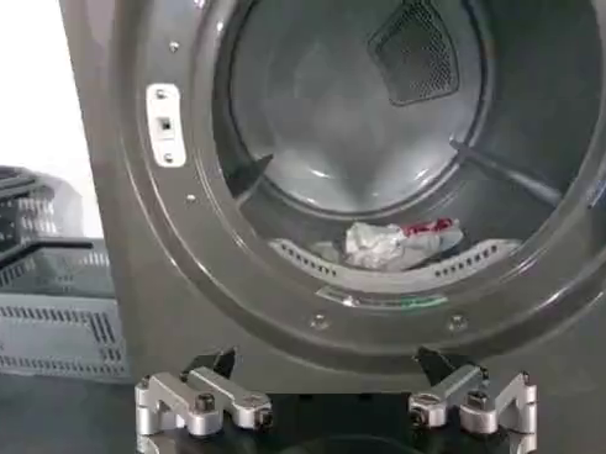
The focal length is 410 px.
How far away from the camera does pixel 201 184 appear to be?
0.138 ft

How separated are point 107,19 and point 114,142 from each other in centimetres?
1.1

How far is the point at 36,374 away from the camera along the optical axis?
83 mm

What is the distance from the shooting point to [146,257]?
0.044 metres

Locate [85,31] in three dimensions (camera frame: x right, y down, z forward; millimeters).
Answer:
(-19, -17, 36)

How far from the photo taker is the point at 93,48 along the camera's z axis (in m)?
0.036

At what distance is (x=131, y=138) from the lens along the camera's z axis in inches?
1.55

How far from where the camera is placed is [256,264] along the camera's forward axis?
0.046m

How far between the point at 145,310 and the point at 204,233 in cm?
1.2

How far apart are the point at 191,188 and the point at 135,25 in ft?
0.051

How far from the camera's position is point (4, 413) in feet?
0.241

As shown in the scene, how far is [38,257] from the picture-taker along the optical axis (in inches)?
4.03

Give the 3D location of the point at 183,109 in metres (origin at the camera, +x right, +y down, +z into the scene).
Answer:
(-0.011, -0.011, 0.039)

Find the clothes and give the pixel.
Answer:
[393,243]
